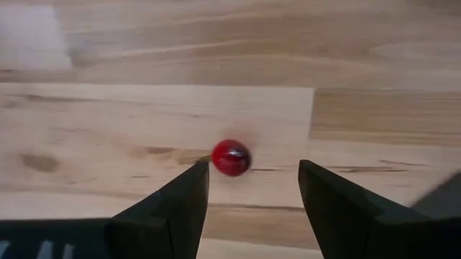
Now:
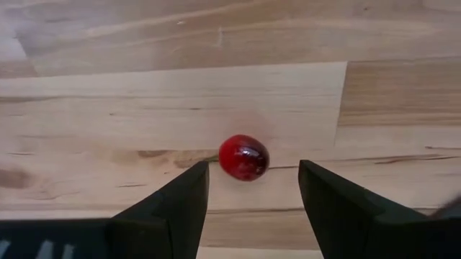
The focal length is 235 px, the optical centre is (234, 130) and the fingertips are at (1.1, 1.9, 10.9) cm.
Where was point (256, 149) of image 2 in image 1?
[242, 152]
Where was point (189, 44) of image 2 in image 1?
[196, 67]
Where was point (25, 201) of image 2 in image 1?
[50, 184]
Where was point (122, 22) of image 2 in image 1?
[151, 47]
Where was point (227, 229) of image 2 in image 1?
[219, 221]
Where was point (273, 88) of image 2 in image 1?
[258, 104]
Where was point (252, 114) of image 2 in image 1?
[240, 124]
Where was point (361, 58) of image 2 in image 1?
[325, 86]
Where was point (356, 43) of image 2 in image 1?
[321, 75]
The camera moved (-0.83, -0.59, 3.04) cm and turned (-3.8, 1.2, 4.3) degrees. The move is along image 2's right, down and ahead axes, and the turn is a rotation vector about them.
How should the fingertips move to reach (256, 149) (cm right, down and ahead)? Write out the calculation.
In image 1: (242, 152)
Lens distortion: small
Without the rotation = (242, 152) rotated by (3.8, -1.2, -4.3) degrees = (238, 136)
Parallax in x = 238 - 256 = -18 px
Pixels from centre = 238 - 234 = 4 px
Depth = (focal length * move right - pixels from centre * move ahead) / parallax = (235 * (-0.83) - 4 * 3.04) / (-18) = (-195.05 - 12.16) / (-18) = -207.21 / (-18) = 11.5 cm
Right of the camera = (x - centre x) * depth / focal length = (256 - 234) * 11.5 / 235 = 1.1 cm
Down from the camera = (y - centre y) * depth / focal length = (149 - 130) * 11.5 / 235 = 0.9 cm
Offset = (right, down, depth) - fingertips = (1.1, 0.9, 11.5) - (1.1, 1.9, 10.9) = (0.0, -1.0, 0.6) cm
Between the fingers? maybe
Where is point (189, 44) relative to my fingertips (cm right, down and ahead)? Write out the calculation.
In image 1: (196, 67)
Lens distortion: small
Without the rotation = (196, 67) rotated by (3.8, -1.2, -4.3) degrees = (185, 53)
Parallax in y = 53 - 44 = 9 px, too small to triangulate
Depth by eye ≈ 10.0 cm
Right of the camera = (x - centre x) * depth / focal length = (189 - 234) * 10.0 / 235 = -1.9 cm
Down from the camera = (y - centre y) * depth / focal length = (44 - 130) * 10.0 / 235 = -3.7 cm
Offset = (right, down, depth) - fingertips = (-1.9, -3.7, 10.0) - (1.1, 1.9, 10.9) = (-3.0, -5.6, -0.9) cm
Between the fingers? no
